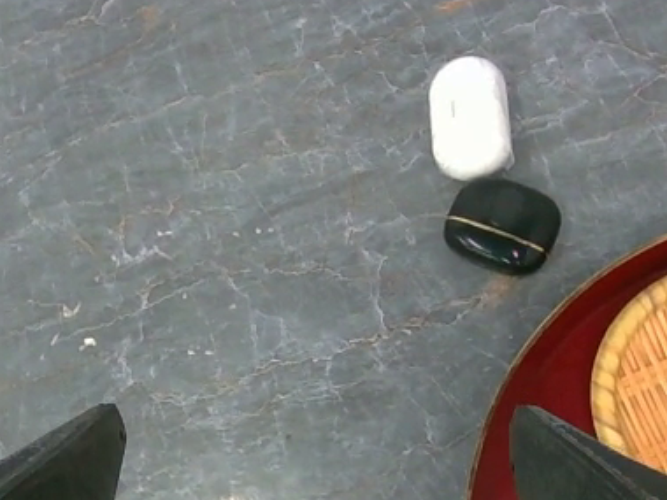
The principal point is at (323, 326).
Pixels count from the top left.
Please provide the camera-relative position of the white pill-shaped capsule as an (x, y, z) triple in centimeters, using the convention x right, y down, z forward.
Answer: (7.5, -9.1, 34.4)
